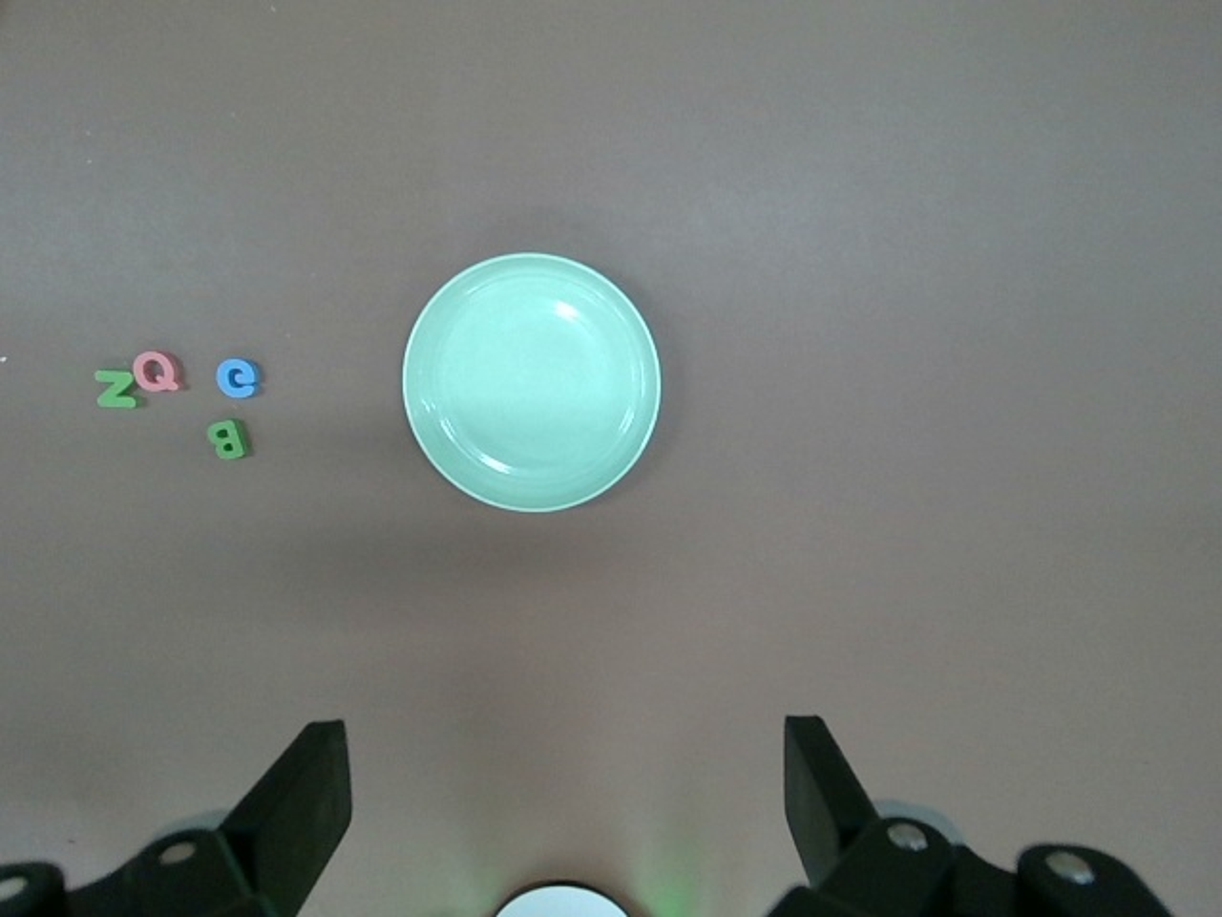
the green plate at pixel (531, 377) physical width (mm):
197
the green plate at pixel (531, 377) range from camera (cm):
58.7
